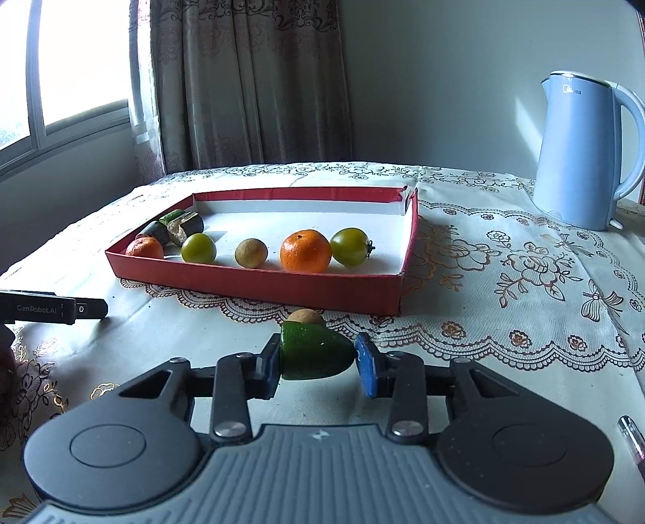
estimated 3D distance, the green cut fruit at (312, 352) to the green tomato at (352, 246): 0.149 meters
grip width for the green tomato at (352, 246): 0.034 meters
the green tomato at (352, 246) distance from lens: 0.254 meters
